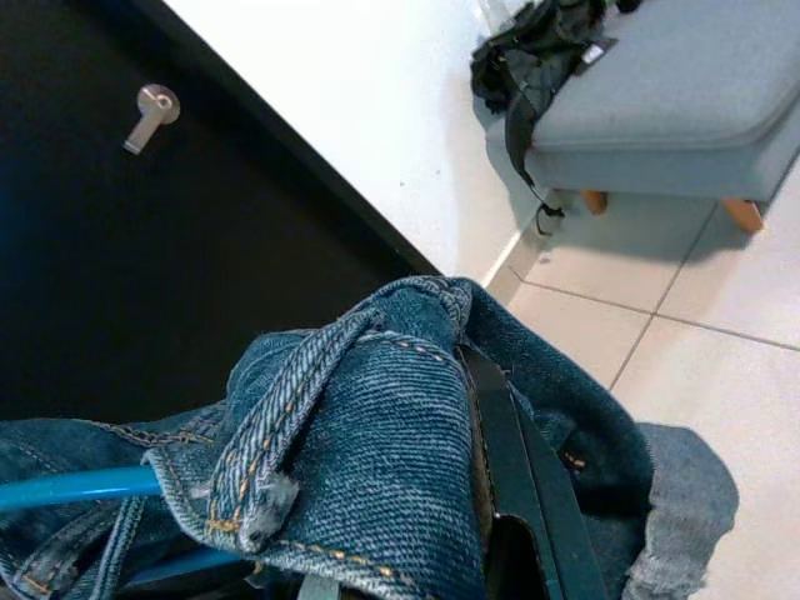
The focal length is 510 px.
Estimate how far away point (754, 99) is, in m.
0.716
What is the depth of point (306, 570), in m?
0.059
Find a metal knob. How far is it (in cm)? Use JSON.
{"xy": [150, 111], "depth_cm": 83.3}
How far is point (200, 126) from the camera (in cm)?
87.6
